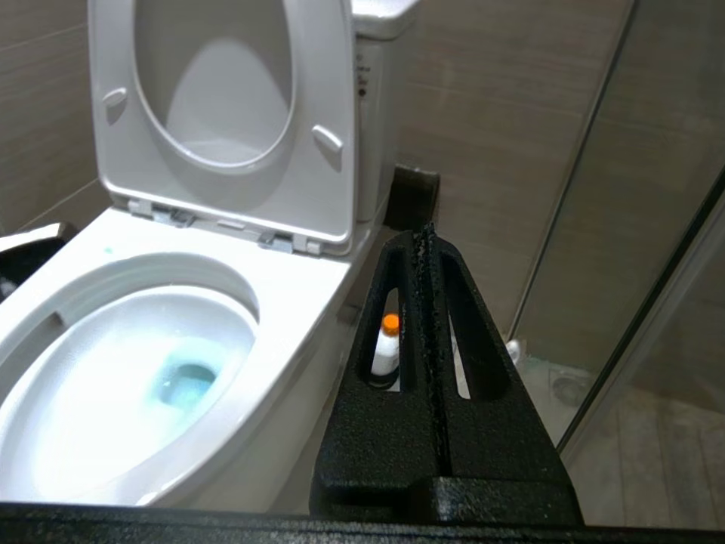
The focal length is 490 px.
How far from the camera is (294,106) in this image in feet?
1.960

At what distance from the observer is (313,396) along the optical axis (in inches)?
34.25

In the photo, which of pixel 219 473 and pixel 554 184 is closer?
pixel 219 473

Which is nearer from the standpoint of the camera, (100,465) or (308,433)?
(100,465)

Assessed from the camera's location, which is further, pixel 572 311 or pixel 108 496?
pixel 572 311

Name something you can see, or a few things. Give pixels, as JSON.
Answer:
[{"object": "bottle", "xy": [385, 351]}]

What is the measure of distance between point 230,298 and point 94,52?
14.52 inches

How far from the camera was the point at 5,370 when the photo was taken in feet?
1.867

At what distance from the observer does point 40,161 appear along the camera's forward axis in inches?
37.49

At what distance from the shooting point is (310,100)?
0.590 m

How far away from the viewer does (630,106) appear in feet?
2.337

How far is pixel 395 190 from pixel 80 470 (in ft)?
2.167

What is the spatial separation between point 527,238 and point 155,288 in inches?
26.22

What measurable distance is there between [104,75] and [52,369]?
392 millimetres

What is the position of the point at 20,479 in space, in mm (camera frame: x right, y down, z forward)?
(-376, 229, 537)

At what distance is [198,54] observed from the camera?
0.645 m

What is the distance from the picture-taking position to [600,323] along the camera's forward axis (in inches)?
37.44

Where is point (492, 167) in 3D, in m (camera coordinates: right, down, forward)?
(0.235, -0.190, 0.870)
